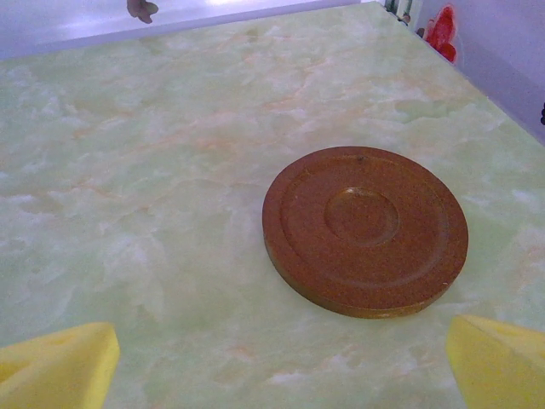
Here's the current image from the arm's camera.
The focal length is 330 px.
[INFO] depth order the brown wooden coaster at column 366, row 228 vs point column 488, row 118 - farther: point column 488, row 118
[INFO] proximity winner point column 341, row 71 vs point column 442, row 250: point column 442, row 250
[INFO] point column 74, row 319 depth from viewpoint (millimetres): 162
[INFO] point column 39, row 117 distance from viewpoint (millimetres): 272
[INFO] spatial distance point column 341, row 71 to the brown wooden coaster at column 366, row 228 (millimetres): 174
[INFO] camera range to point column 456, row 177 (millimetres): 209
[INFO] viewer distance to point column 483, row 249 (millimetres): 177
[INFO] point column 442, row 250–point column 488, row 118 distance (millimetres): 139
